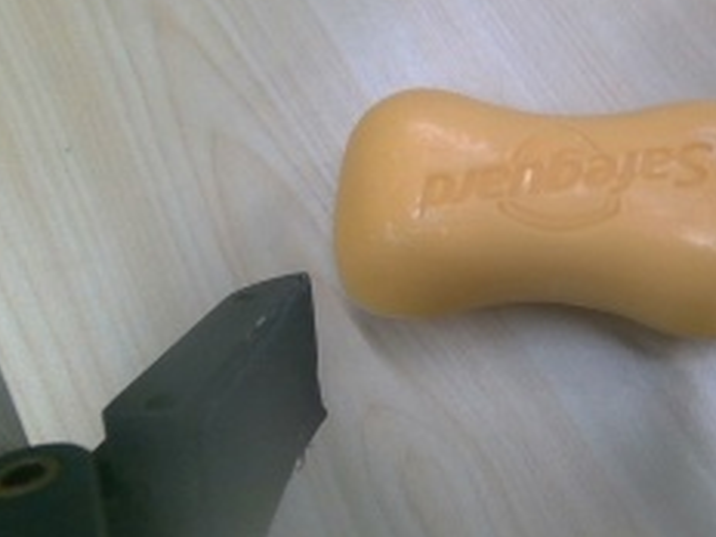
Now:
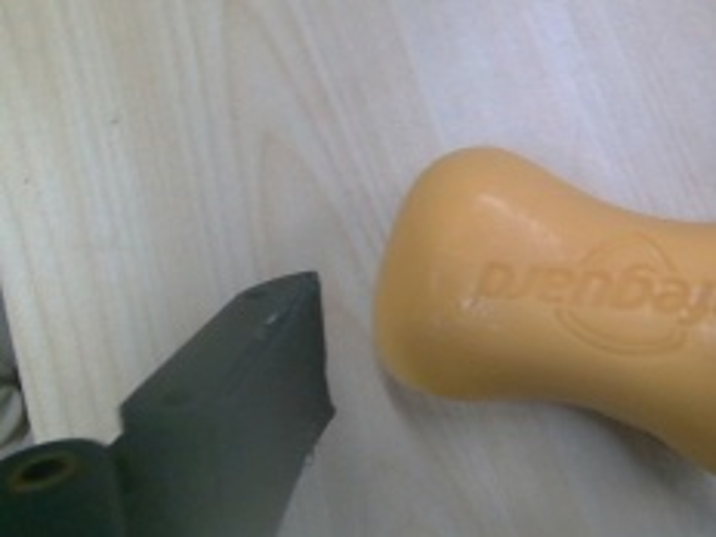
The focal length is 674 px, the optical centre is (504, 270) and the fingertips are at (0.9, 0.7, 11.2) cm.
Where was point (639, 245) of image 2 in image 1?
[562, 134]
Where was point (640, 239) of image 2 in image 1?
[562, 129]
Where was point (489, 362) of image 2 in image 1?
[447, 267]
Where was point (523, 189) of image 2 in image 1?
[449, 112]
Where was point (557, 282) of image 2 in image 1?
[494, 179]
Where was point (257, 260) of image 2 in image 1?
[223, 247]
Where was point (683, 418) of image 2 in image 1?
[634, 280]
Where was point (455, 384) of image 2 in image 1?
[420, 299]
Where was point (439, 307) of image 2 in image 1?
[391, 223]
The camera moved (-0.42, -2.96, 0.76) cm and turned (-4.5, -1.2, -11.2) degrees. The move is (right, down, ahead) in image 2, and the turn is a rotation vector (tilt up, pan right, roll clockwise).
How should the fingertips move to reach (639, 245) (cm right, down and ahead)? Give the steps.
Match in image 1: (562, 134)
Lens distortion: small
Without the rotation = (562, 134) rotated by (4.5, 1.2, 11.2) degrees = (608, 94)
Disparity in y = 94 − 245 = -151 px
Pixels from centre = 94 − 270 = -176 px
Depth = (focal length × move down − pixels from centre × move ahead) ÷ disparity = (674 × (-2.96) − (-176) × 0.76) ÷ (-151) = (-1995.04 − (-133.76)) ÷ (-151) = -1861.28 ÷ (-151) = 12.3 cm
Right of the camera = (x − centre x) × depth ÷ focal length = (639 − 504) × 12.3 ÷ 674 = 2.5 cm
Down from the camera = (y − centre y) × depth ÷ focal length = (245 − 270) × 12.3 ÷ 674 = -0.5 cm
Offset = (right, down, depth) − fingertips = (2.5, -0.5, 12.3) − (0.9, 0.7, 11.2) = (1.6, -1.2, 1.1) cm
Between the fingers? maybe
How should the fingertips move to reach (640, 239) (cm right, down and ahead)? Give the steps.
Match in image 1: (562, 129)
Lens distortion: small
Without the rotation = (562, 129) rotated by (4.5, 1.2, 11.2) degrees = (610, 88)
Disparity in y = 88 − 239 = -151 px
Pixels from centre = 88 − 270 = -182 px
Depth = (focal length × move down − pixels from centre × move ahead) ÷ disparity = (674 × (-2.96) − (-182) × 0.76) ÷ (-151) = (-1995.04 − (-138.32)) ÷ (-151) = -1856.72 ÷ (-151) = 12.3 cm
Right of the camera = (x − centre x) × depth ÷ focal length = (640 − 504) × 12.3 ÷ 674 = 2.5 cm
Down from the camera = (y − centre y) × depth ÷ focal length = (239 − 270) × 12.3 ÷ 674 = -0.6 cm
Offset = (right, down, depth) − fingertips = (2.5, -0.6, 12.3) − (0.9, 0.7, 11.2) = (1.6, -1.3, 1.1) cm
Between the fingers? maybe
